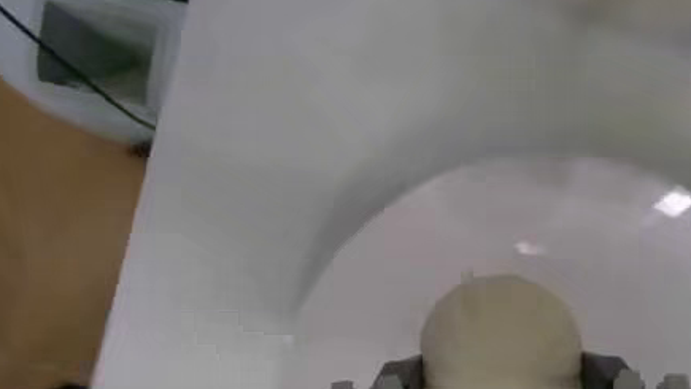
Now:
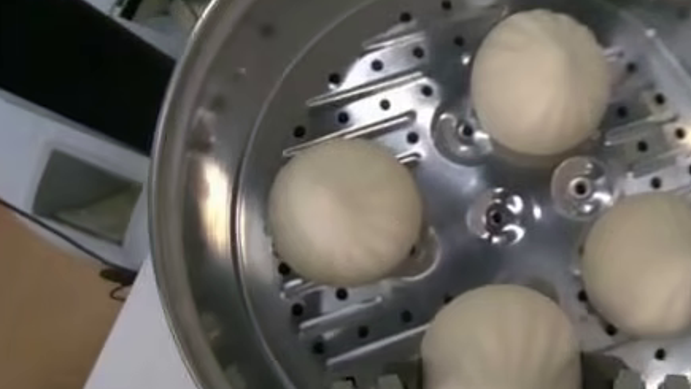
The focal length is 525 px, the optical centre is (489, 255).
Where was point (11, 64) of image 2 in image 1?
out of view
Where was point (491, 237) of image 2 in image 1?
out of view
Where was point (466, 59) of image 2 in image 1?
out of view
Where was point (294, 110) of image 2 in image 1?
out of view
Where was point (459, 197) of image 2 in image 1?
out of view
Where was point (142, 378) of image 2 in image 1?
[245, 37]
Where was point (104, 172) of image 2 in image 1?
[106, 33]
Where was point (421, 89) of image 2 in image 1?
out of view
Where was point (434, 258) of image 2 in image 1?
out of view
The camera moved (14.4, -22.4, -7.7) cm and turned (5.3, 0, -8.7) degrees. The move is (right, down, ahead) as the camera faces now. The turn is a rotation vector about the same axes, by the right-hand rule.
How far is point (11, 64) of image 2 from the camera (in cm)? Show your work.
Match in image 1: out of view, so can't triangulate
Estimated depth ≈ 67.6 cm
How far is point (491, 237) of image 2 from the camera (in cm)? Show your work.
Match in image 1: out of view, so can't triangulate
Estimated depth ≈ 28.8 cm
